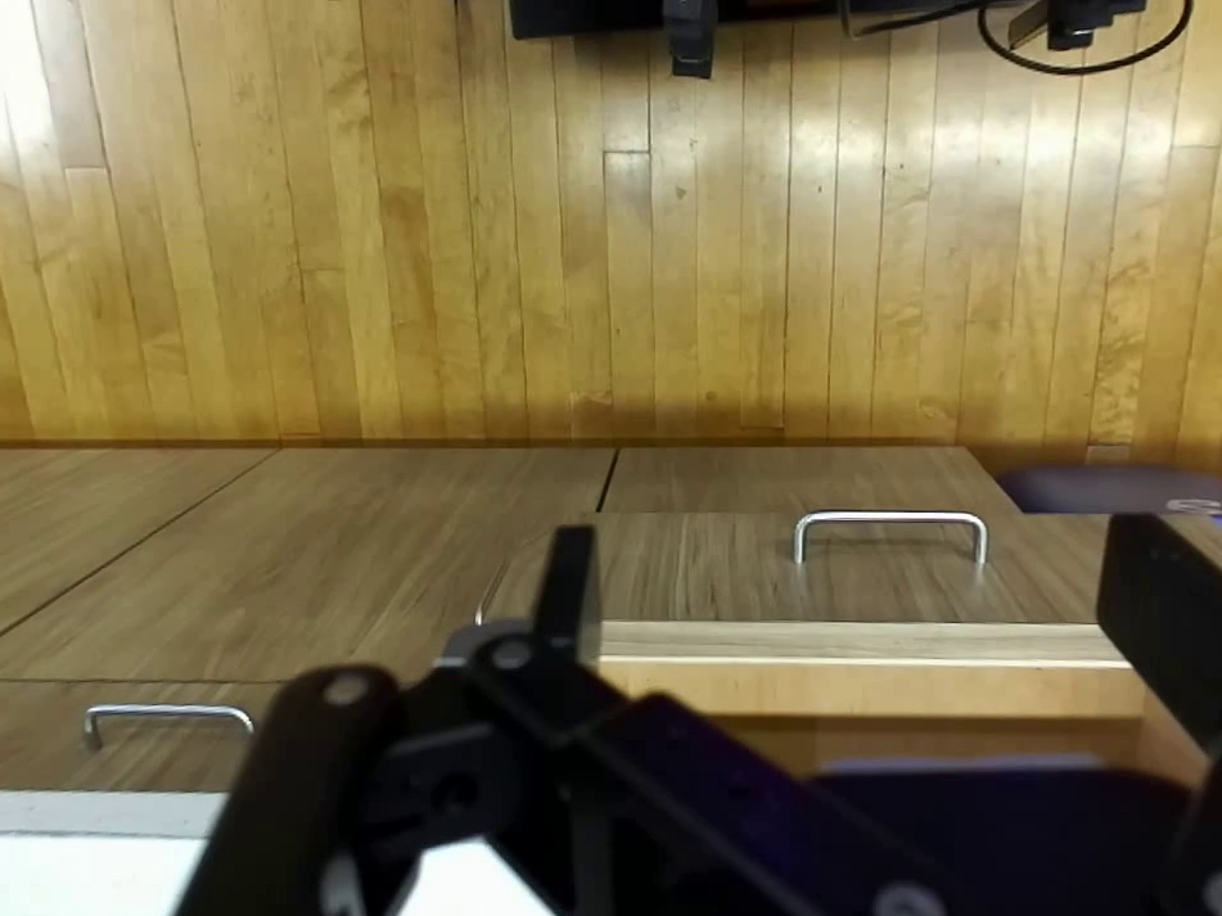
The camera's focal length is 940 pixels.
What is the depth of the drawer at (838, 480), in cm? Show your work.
Real size: about 43.0 cm
Edge pixels: (612, 479), (995, 481)
Apparent size = sqrt((995 - 612)^2 + (481 - 479)^2) = 383 px
Depth = focal length * real size / apparent size = 940 * 43.0 / 383 = 105.5 cm
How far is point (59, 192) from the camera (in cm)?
121.8
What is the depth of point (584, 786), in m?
0.093
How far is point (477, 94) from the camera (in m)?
1.162
